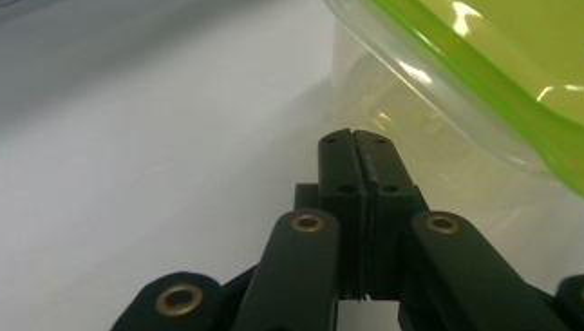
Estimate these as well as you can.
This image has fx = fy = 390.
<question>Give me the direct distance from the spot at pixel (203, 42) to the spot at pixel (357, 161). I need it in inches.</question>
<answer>Approximately 3.0 inches.</answer>
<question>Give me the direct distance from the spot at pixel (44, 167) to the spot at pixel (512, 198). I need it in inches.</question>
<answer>Approximately 5.6 inches.</answer>
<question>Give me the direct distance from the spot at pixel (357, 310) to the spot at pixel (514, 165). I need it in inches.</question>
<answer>Approximately 2.8 inches.</answer>
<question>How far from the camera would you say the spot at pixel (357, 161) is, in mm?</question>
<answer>Approximately 101 millimeters.</answer>
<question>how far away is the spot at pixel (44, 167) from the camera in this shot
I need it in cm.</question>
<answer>Approximately 11.8 centimeters.</answer>
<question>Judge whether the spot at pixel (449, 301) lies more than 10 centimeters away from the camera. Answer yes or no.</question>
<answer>No.</answer>
